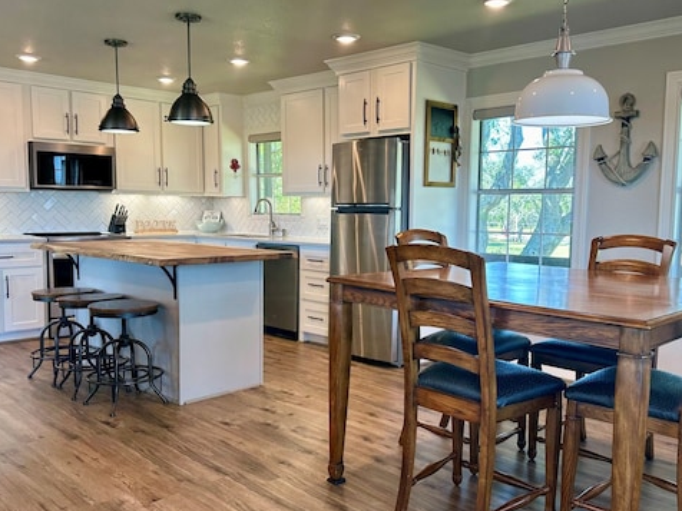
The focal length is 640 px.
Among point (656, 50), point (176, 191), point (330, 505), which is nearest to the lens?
point (330, 505)

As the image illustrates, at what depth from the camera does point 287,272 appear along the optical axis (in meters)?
5.83

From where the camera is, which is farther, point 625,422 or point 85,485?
point 85,485

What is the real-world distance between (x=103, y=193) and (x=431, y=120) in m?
3.68

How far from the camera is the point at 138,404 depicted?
154 inches

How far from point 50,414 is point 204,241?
131 inches

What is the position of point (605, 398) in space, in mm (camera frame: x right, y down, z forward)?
(910, 493, 2163)

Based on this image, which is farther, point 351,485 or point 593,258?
point 593,258

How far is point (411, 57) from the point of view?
4.65 meters

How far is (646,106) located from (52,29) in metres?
3.92

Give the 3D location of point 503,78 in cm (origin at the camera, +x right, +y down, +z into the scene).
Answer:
(122, -134, 481)

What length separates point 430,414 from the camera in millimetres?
3767

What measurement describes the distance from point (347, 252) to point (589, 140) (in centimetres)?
196

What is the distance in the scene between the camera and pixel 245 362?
4.24m

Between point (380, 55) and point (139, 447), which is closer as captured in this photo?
point (139, 447)

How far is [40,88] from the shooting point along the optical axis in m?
5.95

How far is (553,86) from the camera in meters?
2.51

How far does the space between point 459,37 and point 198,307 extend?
2.51 m

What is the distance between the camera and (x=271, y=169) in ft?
22.7

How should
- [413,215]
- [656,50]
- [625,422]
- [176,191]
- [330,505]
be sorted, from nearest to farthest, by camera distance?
[625,422] < [330,505] < [656,50] < [413,215] < [176,191]

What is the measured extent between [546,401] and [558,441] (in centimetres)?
20

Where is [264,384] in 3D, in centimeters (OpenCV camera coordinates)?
(-52, 88, 437)

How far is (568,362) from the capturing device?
9.53ft
